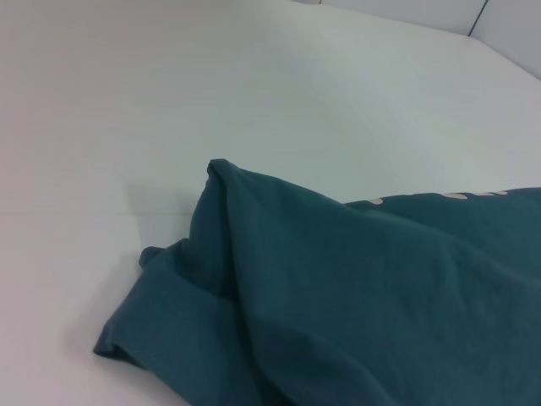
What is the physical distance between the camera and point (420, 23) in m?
1.035

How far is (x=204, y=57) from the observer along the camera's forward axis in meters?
0.579

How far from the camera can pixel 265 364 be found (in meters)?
0.264

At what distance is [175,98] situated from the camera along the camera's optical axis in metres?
0.479

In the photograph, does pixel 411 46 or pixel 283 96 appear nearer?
pixel 283 96

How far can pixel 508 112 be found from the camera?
2.478ft

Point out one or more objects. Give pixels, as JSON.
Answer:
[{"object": "shirt", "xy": [355, 296]}]

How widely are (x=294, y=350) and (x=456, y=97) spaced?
0.582 m

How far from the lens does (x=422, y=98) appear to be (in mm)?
692

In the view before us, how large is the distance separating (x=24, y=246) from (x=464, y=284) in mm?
280

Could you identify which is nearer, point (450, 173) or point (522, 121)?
point (450, 173)

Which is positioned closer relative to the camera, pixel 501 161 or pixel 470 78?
pixel 501 161

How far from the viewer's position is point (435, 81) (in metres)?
0.770

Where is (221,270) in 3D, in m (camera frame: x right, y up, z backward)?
(-0.025, -0.038, -0.304)

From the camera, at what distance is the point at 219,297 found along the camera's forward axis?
293mm

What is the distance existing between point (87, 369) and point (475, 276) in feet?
0.861

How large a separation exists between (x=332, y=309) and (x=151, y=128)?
0.720 ft

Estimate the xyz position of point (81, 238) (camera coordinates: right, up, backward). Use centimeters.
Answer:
(-10.8, -1.9, -30.5)
